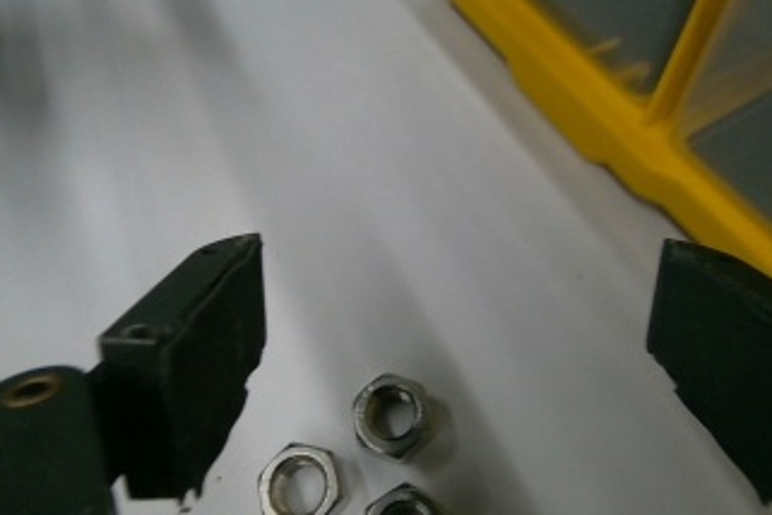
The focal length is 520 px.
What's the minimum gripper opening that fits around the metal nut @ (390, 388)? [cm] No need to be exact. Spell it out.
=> Two centimetres
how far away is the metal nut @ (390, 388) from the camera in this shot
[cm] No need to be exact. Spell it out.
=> Fifteen centimetres
